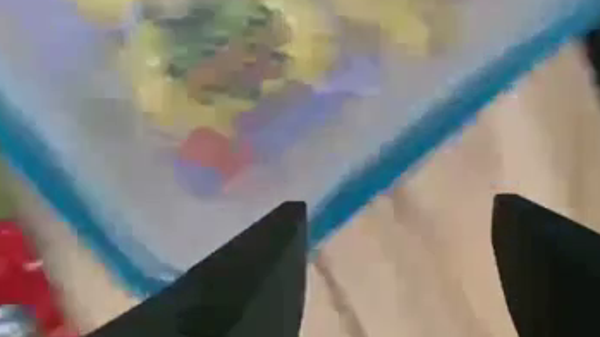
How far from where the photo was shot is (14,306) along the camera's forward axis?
20.8 centimetres

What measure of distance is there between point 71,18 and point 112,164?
2.05 inches

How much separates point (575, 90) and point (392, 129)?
0.09 metres

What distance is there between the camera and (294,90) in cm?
21.4

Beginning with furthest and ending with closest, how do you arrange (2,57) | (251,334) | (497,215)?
(2,57) > (497,215) > (251,334)

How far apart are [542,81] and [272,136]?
0.393 ft

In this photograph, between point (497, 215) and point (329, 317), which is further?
point (329, 317)

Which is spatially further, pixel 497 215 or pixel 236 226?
pixel 236 226

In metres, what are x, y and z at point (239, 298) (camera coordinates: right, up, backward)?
(-0.007, -0.015, -0.068)

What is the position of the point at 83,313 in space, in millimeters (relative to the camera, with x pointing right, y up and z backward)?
(-77, -52, -213)

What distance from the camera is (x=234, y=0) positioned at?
0.20m

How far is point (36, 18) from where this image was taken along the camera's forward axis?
0.634ft

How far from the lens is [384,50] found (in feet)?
0.71

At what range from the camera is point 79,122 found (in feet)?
0.66

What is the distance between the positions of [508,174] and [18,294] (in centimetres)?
19.4

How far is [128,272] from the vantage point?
0.699 feet

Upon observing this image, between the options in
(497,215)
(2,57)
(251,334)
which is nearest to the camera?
(251,334)

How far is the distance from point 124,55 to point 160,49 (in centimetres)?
1.2

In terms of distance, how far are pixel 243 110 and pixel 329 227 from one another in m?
0.06

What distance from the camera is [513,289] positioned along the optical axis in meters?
0.09

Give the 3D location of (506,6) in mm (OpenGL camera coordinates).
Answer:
(87, 69, -224)

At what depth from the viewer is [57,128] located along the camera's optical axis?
20.0cm
